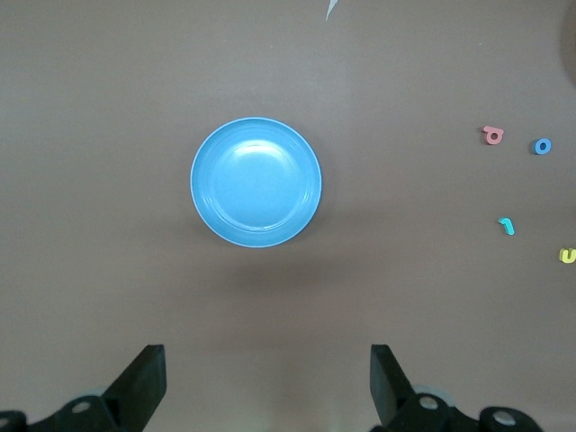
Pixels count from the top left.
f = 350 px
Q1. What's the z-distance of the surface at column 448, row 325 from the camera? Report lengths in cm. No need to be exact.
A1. It's about 61cm away.

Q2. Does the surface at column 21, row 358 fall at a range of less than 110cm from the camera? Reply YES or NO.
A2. YES

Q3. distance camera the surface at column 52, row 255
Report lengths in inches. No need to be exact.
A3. I'd estimate 22in.

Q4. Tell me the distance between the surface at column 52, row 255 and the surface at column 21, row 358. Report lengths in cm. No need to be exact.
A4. 21cm

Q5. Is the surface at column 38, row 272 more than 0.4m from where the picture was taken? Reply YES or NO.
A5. YES

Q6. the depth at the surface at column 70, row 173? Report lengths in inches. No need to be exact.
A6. Roughly 21in from the viewpoint.

